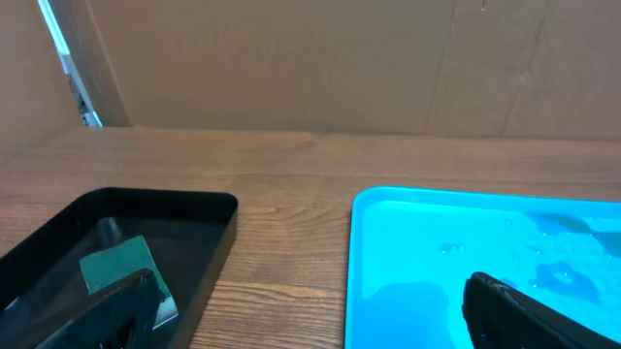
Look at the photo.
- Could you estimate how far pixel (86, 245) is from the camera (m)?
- about 0.343 meters
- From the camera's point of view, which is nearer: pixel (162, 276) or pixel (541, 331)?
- pixel (541, 331)
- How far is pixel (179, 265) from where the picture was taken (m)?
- about 0.321 meters
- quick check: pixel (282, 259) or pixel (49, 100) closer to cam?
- pixel (282, 259)
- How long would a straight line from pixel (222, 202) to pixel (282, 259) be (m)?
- about 0.095 meters
